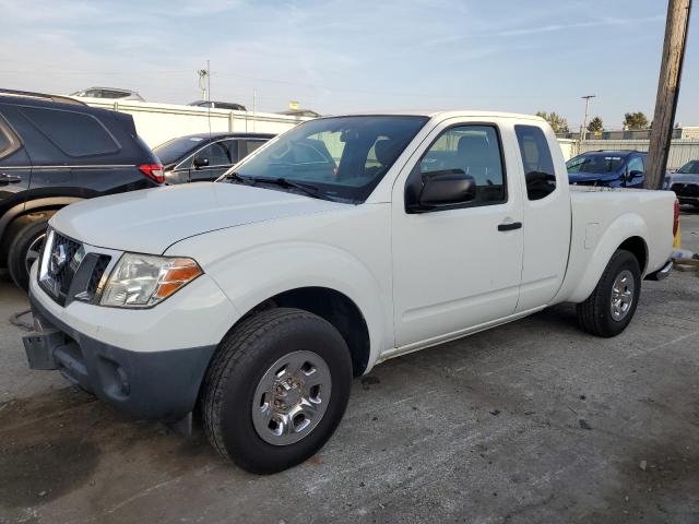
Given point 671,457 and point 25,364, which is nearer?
point 671,457

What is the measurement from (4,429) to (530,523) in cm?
275

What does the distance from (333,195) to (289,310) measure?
742 millimetres

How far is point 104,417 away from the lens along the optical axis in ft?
11.0

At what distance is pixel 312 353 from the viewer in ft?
9.16

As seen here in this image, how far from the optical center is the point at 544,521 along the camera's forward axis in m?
2.58

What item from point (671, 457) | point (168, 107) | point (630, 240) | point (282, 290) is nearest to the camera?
point (282, 290)

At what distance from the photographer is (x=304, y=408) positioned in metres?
2.88

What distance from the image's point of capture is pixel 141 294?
246cm

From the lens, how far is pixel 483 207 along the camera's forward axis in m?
3.63

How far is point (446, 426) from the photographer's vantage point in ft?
11.1

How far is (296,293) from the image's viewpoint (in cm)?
296

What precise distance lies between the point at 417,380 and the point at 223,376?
1.82m

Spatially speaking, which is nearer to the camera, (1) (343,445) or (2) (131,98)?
(1) (343,445)

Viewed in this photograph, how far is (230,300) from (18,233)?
12.0ft

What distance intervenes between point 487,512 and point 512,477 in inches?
13.1

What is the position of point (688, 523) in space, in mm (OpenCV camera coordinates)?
(1504, 1160, 2602)

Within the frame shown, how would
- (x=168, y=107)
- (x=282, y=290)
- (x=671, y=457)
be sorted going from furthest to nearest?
(x=168, y=107) → (x=671, y=457) → (x=282, y=290)

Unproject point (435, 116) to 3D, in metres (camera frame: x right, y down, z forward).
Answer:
(0.52, -0.88, 3.55)

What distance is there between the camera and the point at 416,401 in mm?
3697

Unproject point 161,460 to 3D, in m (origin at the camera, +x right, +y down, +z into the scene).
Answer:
(-0.95, 1.00, 2.96)

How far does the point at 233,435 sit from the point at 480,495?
46.7 inches

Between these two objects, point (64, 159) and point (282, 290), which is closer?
point (282, 290)
